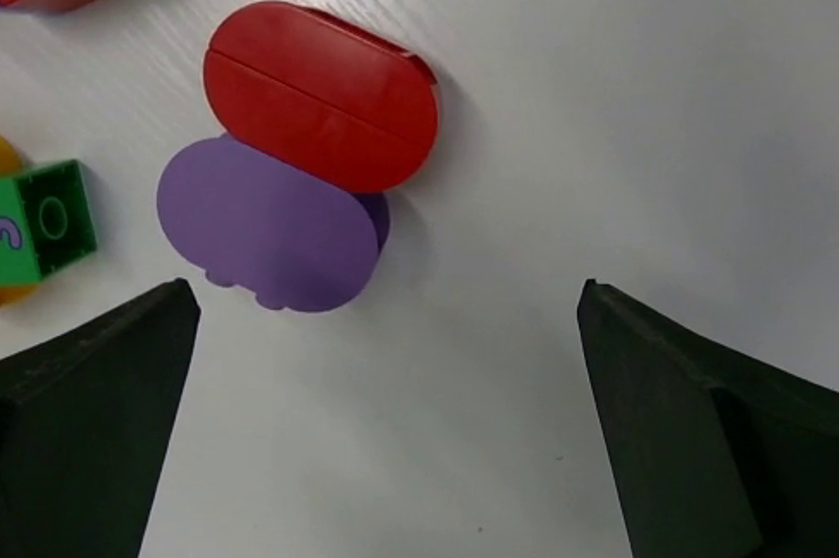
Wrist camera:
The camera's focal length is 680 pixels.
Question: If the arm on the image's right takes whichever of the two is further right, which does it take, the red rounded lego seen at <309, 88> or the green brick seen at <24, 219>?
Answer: the red rounded lego

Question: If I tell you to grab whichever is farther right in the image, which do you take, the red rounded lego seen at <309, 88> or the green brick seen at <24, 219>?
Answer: the red rounded lego

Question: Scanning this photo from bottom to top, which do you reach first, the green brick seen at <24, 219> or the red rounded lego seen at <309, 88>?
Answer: the green brick

